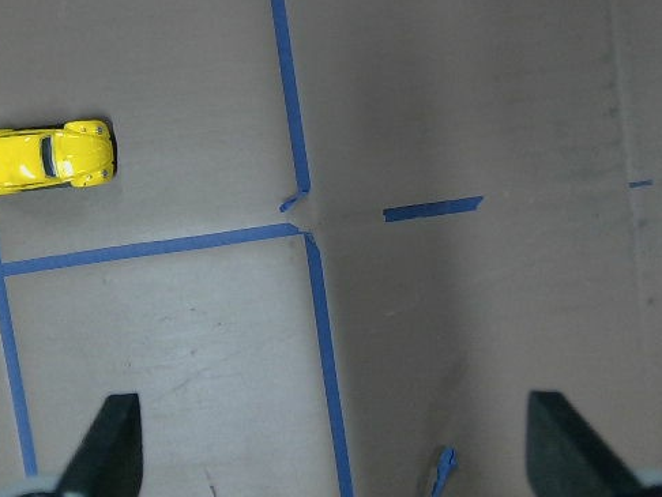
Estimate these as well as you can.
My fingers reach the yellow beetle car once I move 21.3 cm to the left, 3.4 cm up and 29.4 cm forward.
